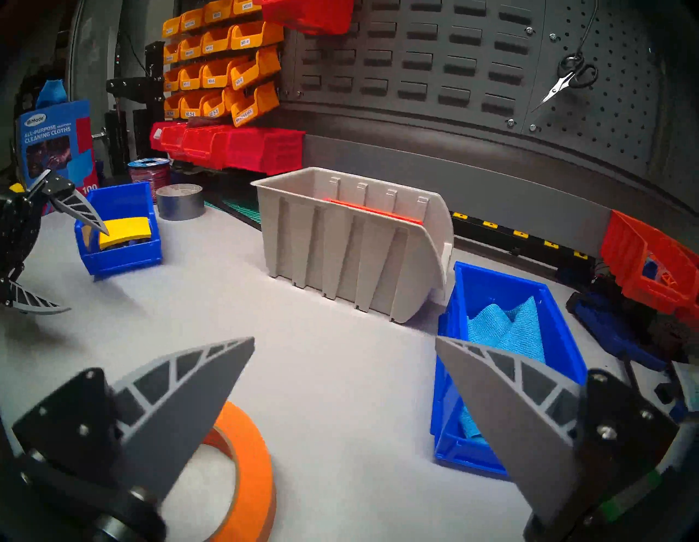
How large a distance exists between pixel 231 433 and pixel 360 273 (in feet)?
0.660

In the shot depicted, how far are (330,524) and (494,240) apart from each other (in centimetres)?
45.1

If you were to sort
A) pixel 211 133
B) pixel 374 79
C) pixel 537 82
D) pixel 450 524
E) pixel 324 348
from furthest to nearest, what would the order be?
1. pixel 211 133
2. pixel 374 79
3. pixel 537 82
4. pixel 324 348
5. pixel 450 524

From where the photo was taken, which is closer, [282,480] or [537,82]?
[282,480]

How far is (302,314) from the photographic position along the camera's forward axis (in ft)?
1.034

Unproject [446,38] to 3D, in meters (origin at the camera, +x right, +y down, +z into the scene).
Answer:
(0.164, -0.372, 0.366)

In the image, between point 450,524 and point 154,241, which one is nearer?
point 450,524

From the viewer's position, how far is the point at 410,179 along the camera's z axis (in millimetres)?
457

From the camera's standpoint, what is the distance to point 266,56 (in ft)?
1.539

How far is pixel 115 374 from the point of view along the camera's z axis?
0.198 m

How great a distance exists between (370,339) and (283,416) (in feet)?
0.420

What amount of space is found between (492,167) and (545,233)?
0.141 metres

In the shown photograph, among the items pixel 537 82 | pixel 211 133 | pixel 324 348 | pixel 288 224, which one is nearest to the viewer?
pixel 324 348

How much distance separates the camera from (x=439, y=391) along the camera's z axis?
234 millimetres

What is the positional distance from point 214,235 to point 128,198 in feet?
0.568

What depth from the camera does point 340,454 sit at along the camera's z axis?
18.6 cm

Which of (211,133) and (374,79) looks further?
(211,133)

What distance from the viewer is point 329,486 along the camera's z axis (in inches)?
6.49

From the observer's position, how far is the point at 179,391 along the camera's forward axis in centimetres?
6.4

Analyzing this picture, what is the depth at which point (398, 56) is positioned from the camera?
1.342ft

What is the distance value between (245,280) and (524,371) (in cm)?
33.9

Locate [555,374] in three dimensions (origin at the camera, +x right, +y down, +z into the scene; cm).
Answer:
(5.6, 2.8, 6.2)

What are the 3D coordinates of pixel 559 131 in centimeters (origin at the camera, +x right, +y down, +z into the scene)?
(33.5, -21.3, 35.0)
